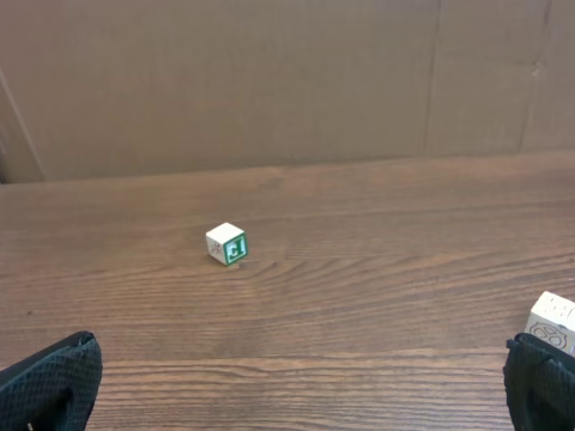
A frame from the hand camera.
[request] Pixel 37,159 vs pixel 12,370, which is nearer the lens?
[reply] Pixel 12,370.
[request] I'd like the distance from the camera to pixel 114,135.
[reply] Approx. 63.3 cm.
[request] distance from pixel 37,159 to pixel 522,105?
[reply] Approx. 78.3 cm.
